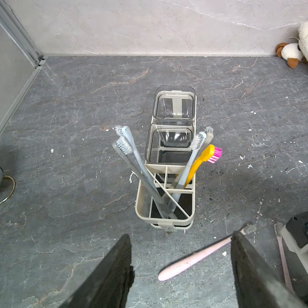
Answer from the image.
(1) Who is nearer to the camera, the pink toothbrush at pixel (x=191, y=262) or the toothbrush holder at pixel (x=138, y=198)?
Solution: The toothbrush holder.
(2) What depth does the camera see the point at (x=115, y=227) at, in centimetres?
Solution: 34.3 cm.
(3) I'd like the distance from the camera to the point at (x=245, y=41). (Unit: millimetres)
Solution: 489 mm.
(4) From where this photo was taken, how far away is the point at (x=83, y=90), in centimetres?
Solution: 52.3 cm.
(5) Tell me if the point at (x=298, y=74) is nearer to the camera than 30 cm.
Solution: No.
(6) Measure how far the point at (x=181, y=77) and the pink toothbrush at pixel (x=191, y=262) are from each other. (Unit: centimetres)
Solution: 43.2 cm.
